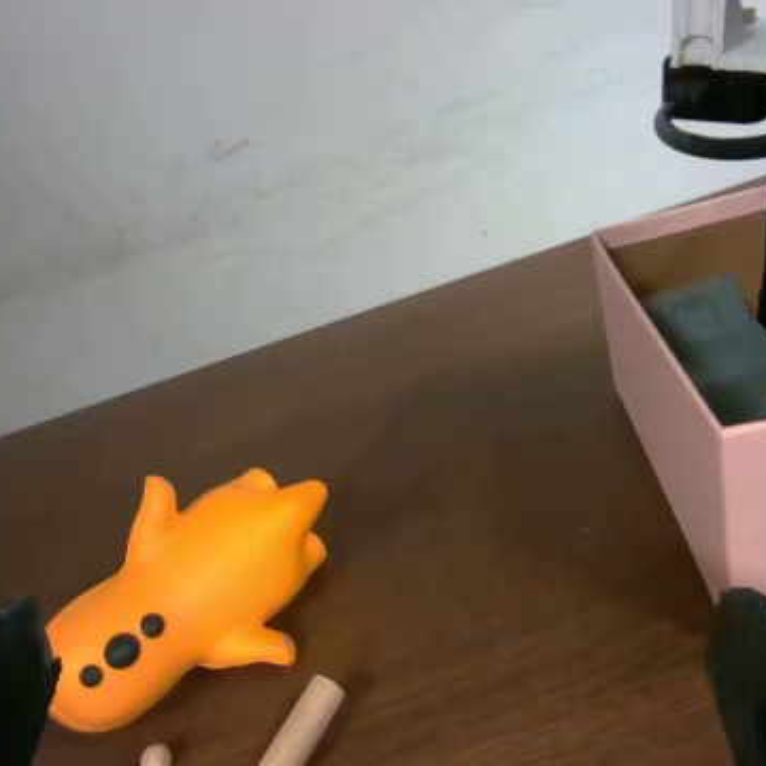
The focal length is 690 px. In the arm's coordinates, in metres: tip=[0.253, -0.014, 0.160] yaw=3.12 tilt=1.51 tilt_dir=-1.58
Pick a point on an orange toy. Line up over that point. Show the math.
Orange toy: at (222, 560)
Spot straight below the gripper: below the picture
Gap right in the picture ~ -0.112 m
Gap up in the picture ~ 0.165 m
Picture right, in the arm's axes = (cos(yaw), sin(yaw)) = (cos(3.12), sin(3.12)) = (-1.000, 0.022)
Picture up, in the arm's axes = (-sin(yaw), cos(yaw)) = (-0.022, -1.000)
Move = gap right * picture right + gap up * picture up = -0.112 * (-1.000, 0.022) + 0.165 * (-0.022, -1.000) = (0.108, -0.167) m
Goal = tip + move = (0.253, -0.014) + (0.108, -0.167) = (0.361, -0.181) m
Length of the move = sqrt(0.108**2 + (-0.167)**2) = 0.199 m
Lined up before the move (within 0.02 m)? 0.199 >= 0.02, so no
